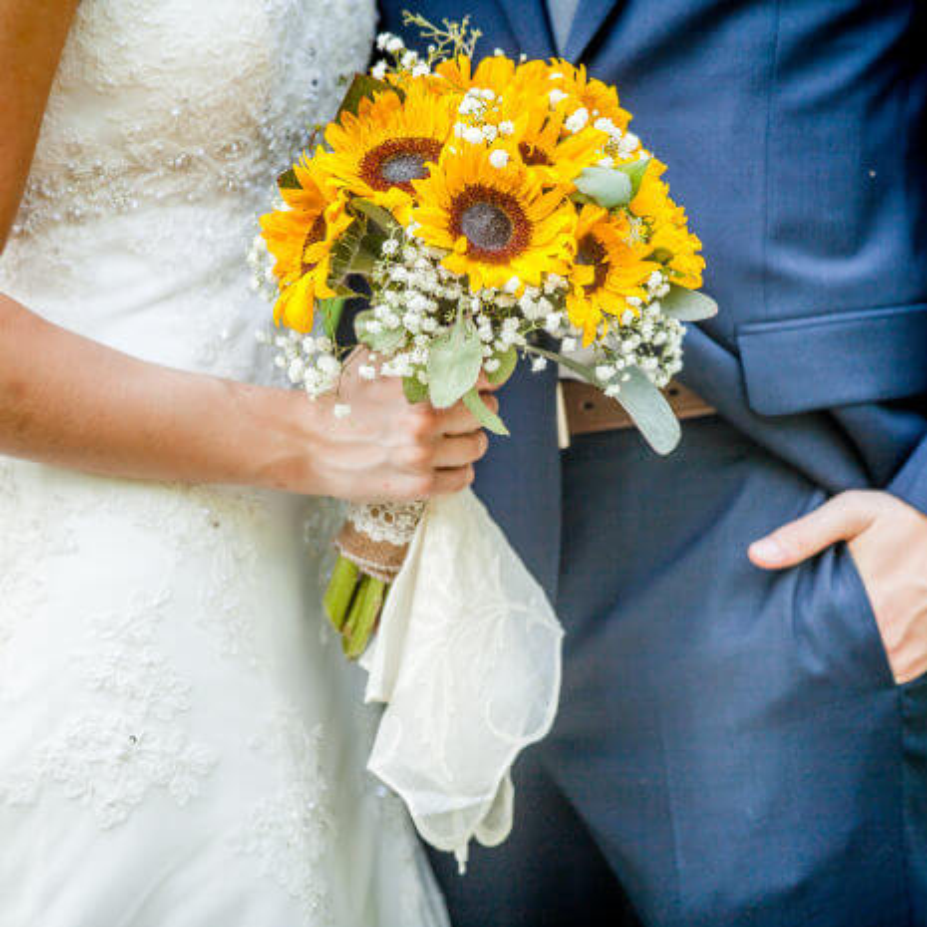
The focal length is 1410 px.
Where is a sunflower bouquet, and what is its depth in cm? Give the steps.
Position in the image: (477, 254)
Edge pixels: (327, 607), (561, 62)
Size in pixels = √((561 - 327)² + (607 - 62)²) = 593 px
True size ≈ 32.7 cm
Distance = focal length × true size / size in pixels = 1410 × 32.7 / 593 = 77.8 cm
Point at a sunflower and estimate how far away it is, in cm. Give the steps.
Position in the image: (304, 244)
Edge pixels: (294, 327), (315, 160)
Size in pixels = √((315 - 294)² + (327 - 160)²) = 168 px
True size ≈ 9.4 cm
Distance = focal length × true size / size in pixels = 1410 × 9.4 / 168 = 78.9 cm
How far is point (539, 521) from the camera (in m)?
1.07
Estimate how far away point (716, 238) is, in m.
0.98
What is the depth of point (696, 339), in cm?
98.6
